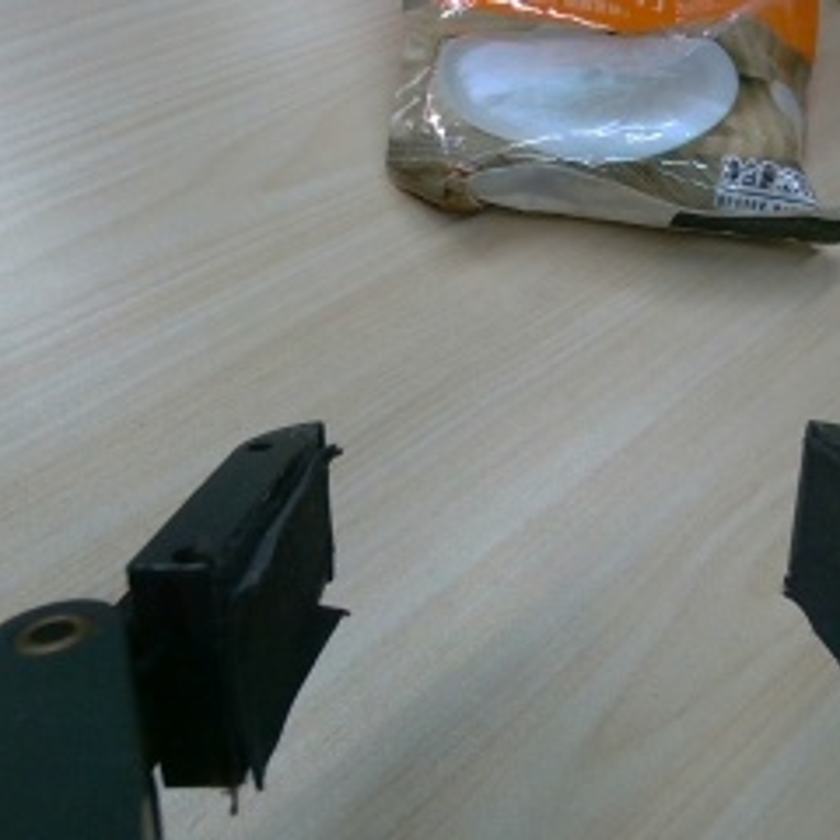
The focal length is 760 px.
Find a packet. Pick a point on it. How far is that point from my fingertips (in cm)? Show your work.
Where the fingertips would meet: pixel (569, 470), depth: about 11.4 cm
Packet: pixel (593, 110), depth: about 21.3 cm
Forward = object depth - fingertip depth = 21.3 - 11.4 = 9.9 cm
Right of the fingertips: about 1.5 cm
Down from the fingertips: about -9.5 cm
Straight-line distance = sqrt(forward^2 + right^2 + down^2) = sqrt(9.9^2 + 1.5^2 + (-9.5)^2) = 13.8 cm
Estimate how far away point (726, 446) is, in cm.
18.6
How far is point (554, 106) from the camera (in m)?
0.214
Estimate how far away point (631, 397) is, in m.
0.192
